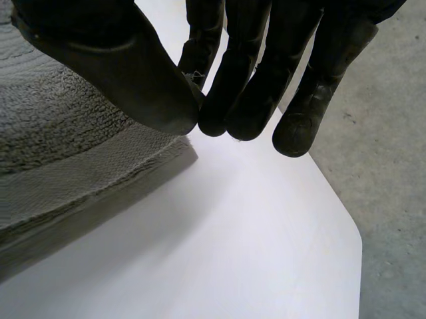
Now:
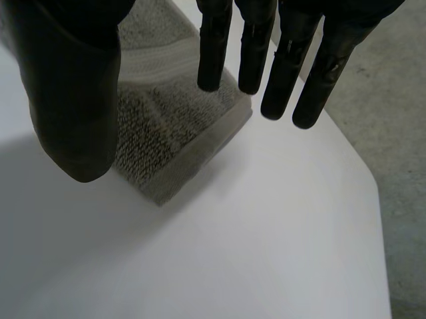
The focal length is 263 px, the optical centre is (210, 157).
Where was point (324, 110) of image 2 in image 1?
[309, 153]
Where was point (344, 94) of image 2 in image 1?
[329, 139]
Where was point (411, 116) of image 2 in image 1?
[400, 169]
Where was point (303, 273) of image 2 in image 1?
out of view
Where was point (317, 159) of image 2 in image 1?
[282, 214]
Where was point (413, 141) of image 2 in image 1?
[402, 197]
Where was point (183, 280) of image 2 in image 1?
out of view
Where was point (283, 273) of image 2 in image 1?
out of view
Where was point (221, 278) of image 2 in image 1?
out of view
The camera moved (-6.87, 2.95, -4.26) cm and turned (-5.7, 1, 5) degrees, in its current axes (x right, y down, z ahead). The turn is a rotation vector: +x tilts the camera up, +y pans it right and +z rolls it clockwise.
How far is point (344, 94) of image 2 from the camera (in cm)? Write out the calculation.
Match in image 1: (329, 139)
Lens distortion: small
Without the rotation = (329, 139) rotated by (5.7, -1, -5) degrees = (322, 102)
Parallax in x = 322 - 344 = -22 px
Pixels from centre = 322 - 210 = 112 px
Depth = (focal length · move right - pixels from centre · move ahead) / parallax = (263 · (-6.87) - 112 · (-4.26)) / (-22) = (-1806.81 - (-477.12)) / (-22) = -1329.69 / (-22) = 60.4 cm
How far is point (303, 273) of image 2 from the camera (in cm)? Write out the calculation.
Match in image 1: out of view, so can't triangulate
Estimated depth ≈ 23.3 cm
